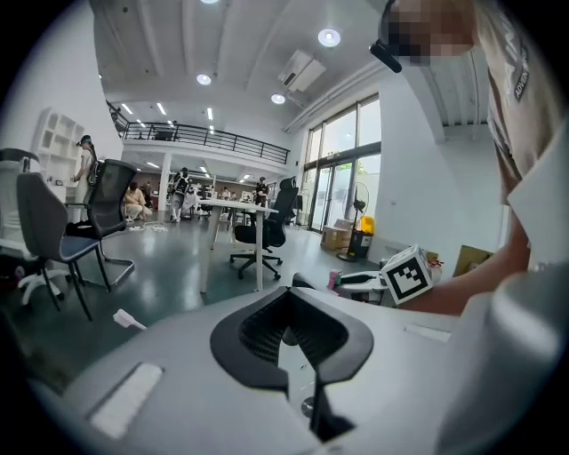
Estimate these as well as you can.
The range from the camera to the spot at pixel (203, 257) is 1.57 metres.
The Euclidean distance from the spot at pixel (203, 257) to the spot at pixel (281, 186) measures 1.38 metres.
Checking the spot at pixel (297, 249) against the spot at pixel (196, 259), the one with less depth is the spot at pixel (196, 259).
The spot at pixel (383, 231) has a depth from the camera of 2.43 metres.
Measured in 3D, the distance from the spot at pixel (406, 205) to the spot at pixel (231, 270) is 3.08 metres.
Checking the spot at pixel (406, 205) against the spot at pixel (281, 186), the farther from the camera turns out to be the spot at pixel (406, 205).
The spot at pixel (231, 270) is at a depth of 1.41 metres.
Taking depth into account, the spot at pixel (196, 259) and the spot at pixel (297, 249) are 1.79 metres apart.
